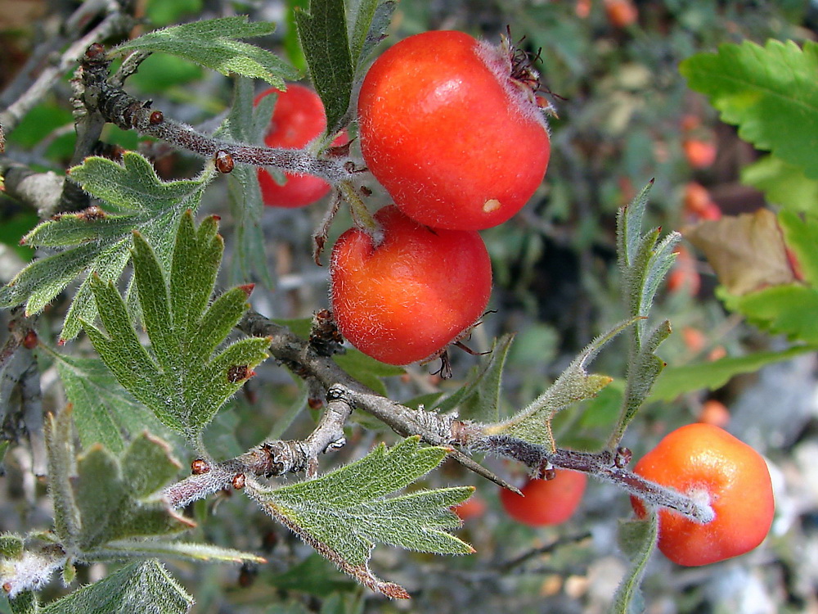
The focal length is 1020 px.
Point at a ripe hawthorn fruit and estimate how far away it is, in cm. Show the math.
Location: (454, 130)
Edge pixels: (400, 42), (510, 217)
Size in pixels = √((510 - 400)² + (217 - 42)²) = 207 px
Real size ≈ 1.7 cm
Depth = focal length × real size / size in pixels = 1020 × 1.7 / 207 = 8.4 cm
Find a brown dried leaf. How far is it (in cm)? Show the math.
Location: (743, 250)
Edge pixels: (689, 226), (795, 277)
Size in pixels = √((795 - 689)² + (277 - 226)²) = 118 px
Real size ≈ 1.6 cm
Depth = focal length × real size / size in pixels = 1020 × 1.6 / 118 = 13.8 cm
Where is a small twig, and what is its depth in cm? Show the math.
Location: (187, 135)
Edge pixels: (84, 86), (347, 179)
Size in pixels = √((347 - 84)² + (179 - 86)²) = 279 px
Real size ≈ 2.5 cm
Depth = focal length × real size / size in pixels = 1020 × 2.5 / 279 = 9.1 cm
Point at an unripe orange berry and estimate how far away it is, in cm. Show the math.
Location: (711, 485)
Edge pixels: (683, 426), (734, 556)
Size in pixels = √((734 - 683)² + (556 - 426)²) = 140 px
Real size ≈ 1.3 cm
Depth = focal length × real size / size in pixels = 1020 × 1.3 / 140 = 9.5 cm
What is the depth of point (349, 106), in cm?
9.1
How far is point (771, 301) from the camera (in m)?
0.13
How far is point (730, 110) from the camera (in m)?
0.12
